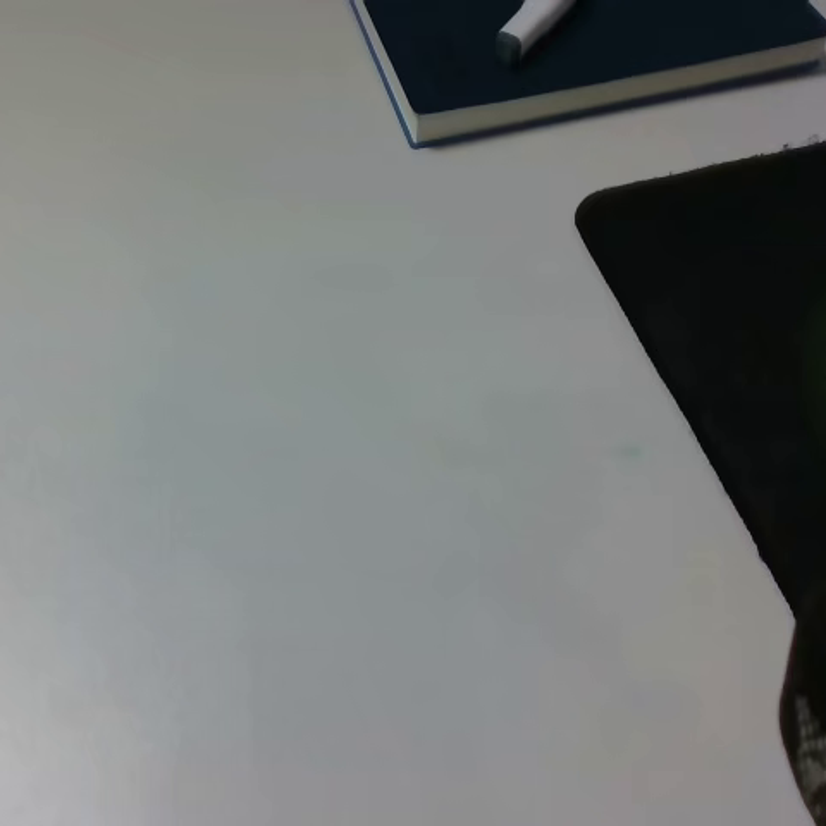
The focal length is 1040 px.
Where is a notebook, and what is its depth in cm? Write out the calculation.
Location: (611, 61)
Opposite edges: (379, 73), (780, 73)
Span in the image = 780 − 379 = 401 px
Physical span ≈ 20.0 cm
Depth = focal length × physical span ÷ span in the image = 1040 × 20.0 ÷ 401 = 51.9 cm
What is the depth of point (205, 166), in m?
0.500
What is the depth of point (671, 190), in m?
0.479
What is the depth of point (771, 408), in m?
0.416
